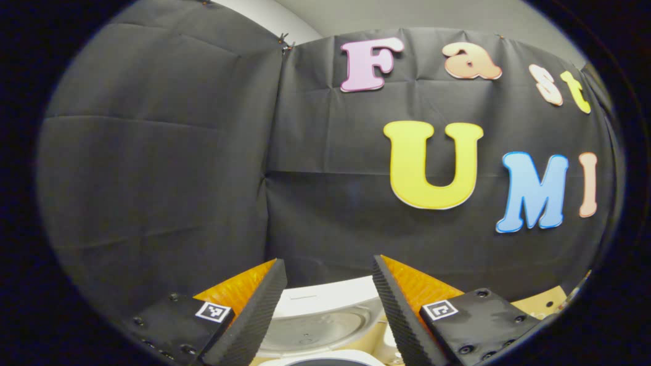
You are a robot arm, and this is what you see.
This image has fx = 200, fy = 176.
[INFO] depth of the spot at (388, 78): 0.695 m
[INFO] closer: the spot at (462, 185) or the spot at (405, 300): the spot at (405, 300)
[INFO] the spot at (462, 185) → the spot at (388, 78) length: 0.572 m
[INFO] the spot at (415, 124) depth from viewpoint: 0.639 m
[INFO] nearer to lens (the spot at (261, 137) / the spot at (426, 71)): the spot at (426, 71)
